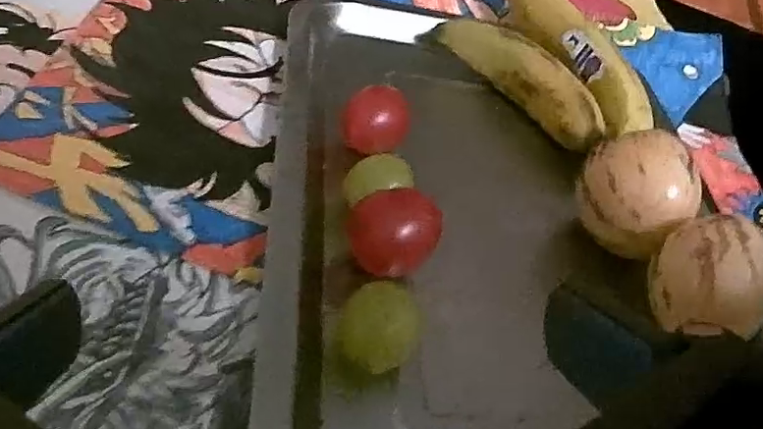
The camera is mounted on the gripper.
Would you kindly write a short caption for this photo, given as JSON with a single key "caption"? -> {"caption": "Assorted fruit on and around a metal tray, set on a colourful illustrated surface"}
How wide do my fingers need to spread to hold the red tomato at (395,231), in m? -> Maybe 0.032 m.
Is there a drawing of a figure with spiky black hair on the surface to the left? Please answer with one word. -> Yes
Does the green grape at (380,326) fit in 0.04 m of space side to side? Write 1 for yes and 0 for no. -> 1
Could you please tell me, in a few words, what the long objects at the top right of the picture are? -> Two yellow bananas
